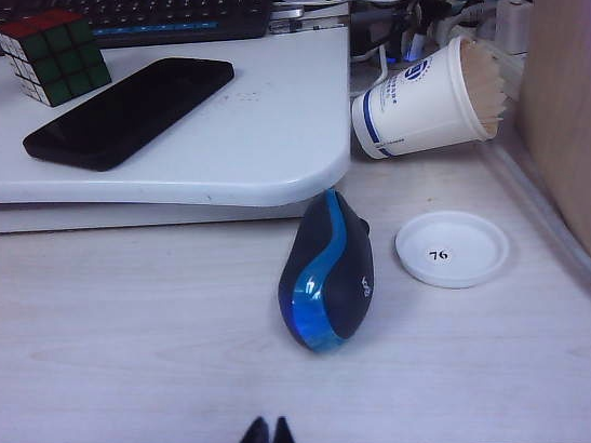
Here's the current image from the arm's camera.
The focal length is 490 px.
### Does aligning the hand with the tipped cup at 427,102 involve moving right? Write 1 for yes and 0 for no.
1

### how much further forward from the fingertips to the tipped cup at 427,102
10.8 in along the approach axis.

